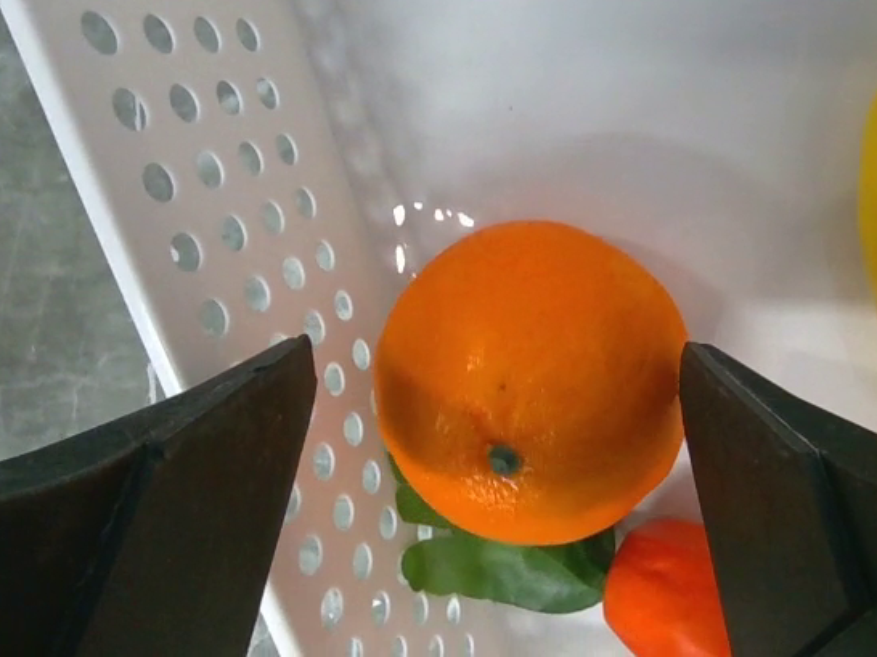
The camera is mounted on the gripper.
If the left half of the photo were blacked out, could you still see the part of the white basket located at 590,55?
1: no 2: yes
2
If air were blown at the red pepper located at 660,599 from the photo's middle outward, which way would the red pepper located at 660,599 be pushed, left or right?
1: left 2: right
2
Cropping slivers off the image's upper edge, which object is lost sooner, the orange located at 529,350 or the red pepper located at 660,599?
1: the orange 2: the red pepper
1
